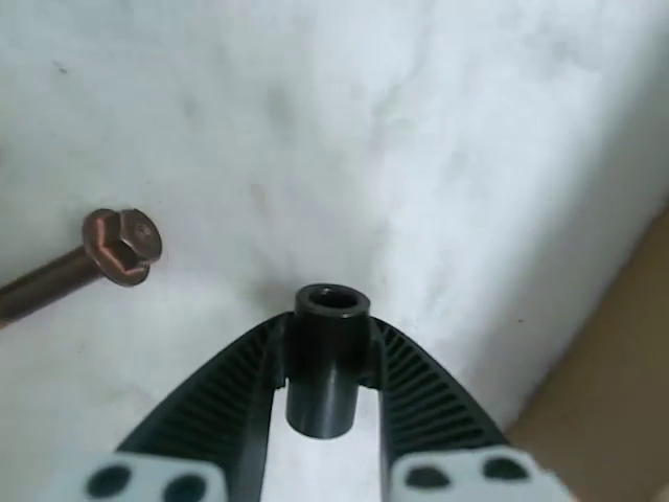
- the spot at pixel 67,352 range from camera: 14.1 centimetres.
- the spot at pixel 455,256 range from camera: 13.3 centimetres.
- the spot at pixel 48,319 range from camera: 13.8 centimetres.
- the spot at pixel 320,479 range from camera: 15.7 centimetres.
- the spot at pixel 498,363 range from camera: 14.2 centimetres.
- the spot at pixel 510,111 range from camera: 12.1 centimetres.
